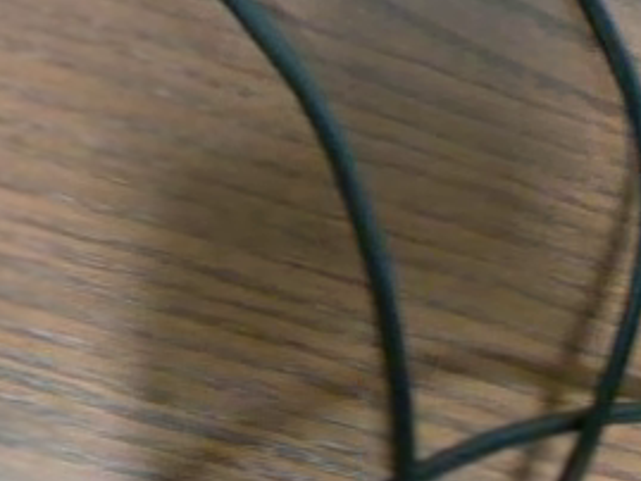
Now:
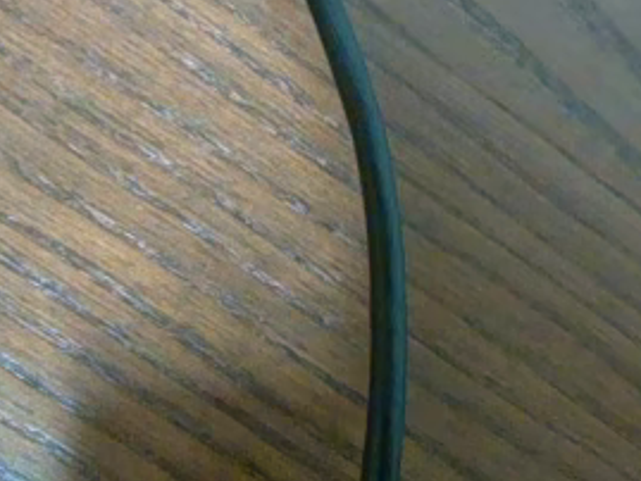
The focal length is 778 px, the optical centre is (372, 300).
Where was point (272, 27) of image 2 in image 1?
[210, 50]
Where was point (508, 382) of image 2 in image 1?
[445, 239]
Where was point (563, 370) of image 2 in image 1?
[480, 219]
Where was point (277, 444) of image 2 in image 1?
[307, 325]
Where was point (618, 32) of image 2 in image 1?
out of view
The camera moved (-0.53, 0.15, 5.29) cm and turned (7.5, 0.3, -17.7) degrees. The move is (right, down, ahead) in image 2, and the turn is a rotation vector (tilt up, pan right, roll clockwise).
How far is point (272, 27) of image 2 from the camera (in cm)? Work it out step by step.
In image 1: (210, 50)
Lens distortion: small
With the camera's turn undone = (210, 50) rotated by (-7.5, -0.3, 17.7) degrees = (277, 121)
Disparity in y = 121 - 27 = 94 px
Pixels from centre = 121 - 300 = -179 px
Depth = (focal length * move down - pixels from centre * move ahead) / disparity = (778 * 0.15 - (-179) * 5.29) / 94 = (116.7 - (-946.91)) / 94 = 1063.61 / 94 = 11.3 cm
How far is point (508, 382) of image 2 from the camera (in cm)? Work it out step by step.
In image 1: (445, 239)
Lens distortion: small
With the camera's turn undone = (445, 239) rotated by (-7.5, -0.3, 17.7) degrees = (440, 364)
Disparity in x = 440 - 508 = -68 px
Pixels from centre = 440 - 372 = 68 px
Depth = (focal length * move right - pixels from centre * move ahead) / disparity = (778 * (-0.53) - 68 * 5.29) / (-68) = (-412.34 - 359.72) / (-68) = -772.06 / (-68) = 11.4 cm
